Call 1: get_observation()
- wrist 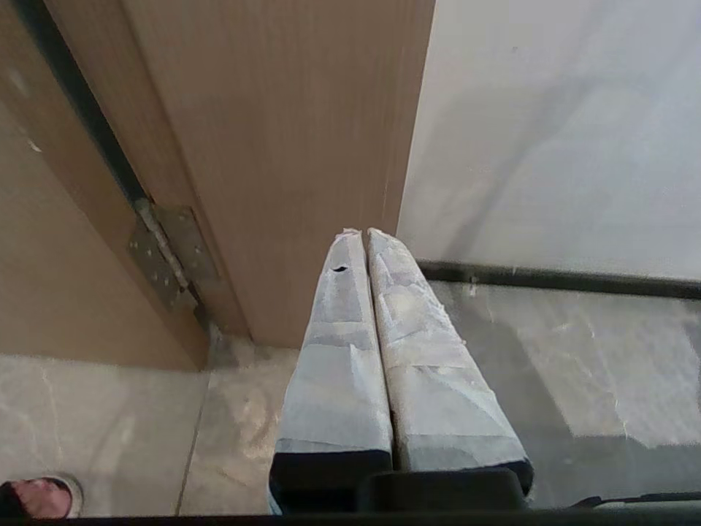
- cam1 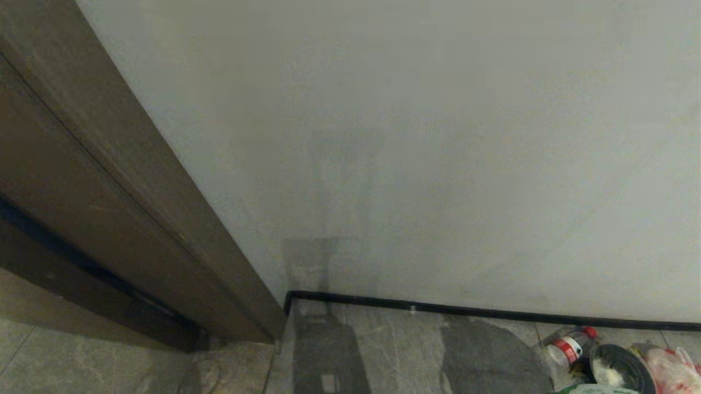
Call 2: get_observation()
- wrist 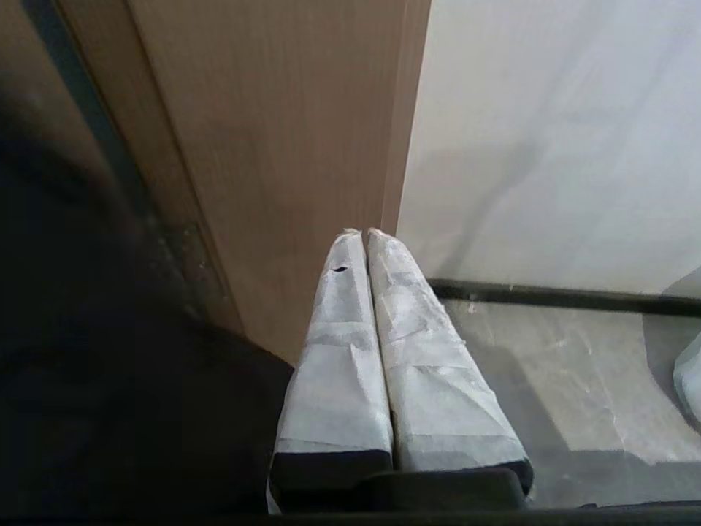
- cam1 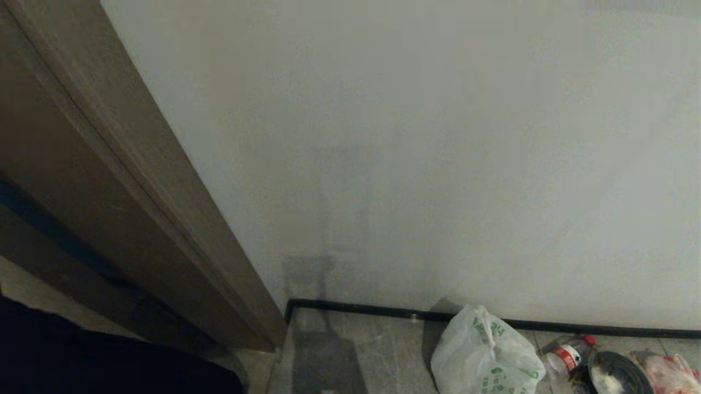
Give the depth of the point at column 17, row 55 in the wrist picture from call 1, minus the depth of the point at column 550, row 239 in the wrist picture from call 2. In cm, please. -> -43.7 cm
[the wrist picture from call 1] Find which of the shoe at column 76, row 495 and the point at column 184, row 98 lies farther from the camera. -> the shoe at column 76, row 495
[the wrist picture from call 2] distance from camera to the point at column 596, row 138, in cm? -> 56.7 cm
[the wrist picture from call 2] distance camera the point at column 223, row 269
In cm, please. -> 55.1 cm
